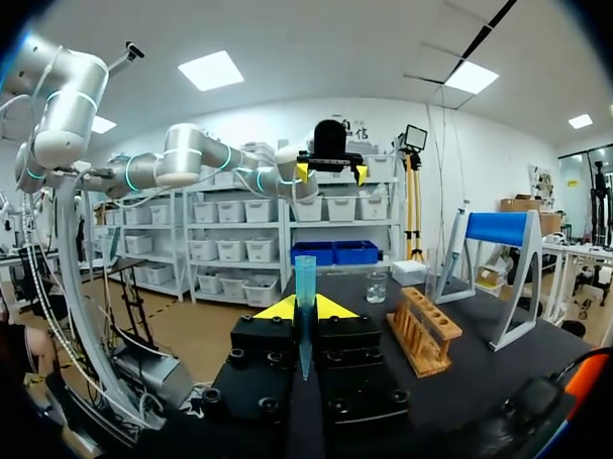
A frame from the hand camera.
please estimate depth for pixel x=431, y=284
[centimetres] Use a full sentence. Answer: From the lens, pixel x=431, y=284 is about 34.1 cm away.
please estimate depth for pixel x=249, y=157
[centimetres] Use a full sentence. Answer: From the lens, pixel x=249, y=157 is about 84.5 cm away.
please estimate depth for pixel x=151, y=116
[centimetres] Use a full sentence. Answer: From the lens, pixel x=151, y=116 is about 231.9 cm away.
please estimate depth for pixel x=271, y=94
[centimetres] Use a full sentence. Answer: From the lens, pixel x=271, y=94 is about 236.8 cm away.
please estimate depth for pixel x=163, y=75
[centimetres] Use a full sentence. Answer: From the lens, pixel x=163, y=75 is about 150.0 cm away.
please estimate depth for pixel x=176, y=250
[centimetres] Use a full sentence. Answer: From the lens, pixel x=176, y=250 is about 223.3 cm away.
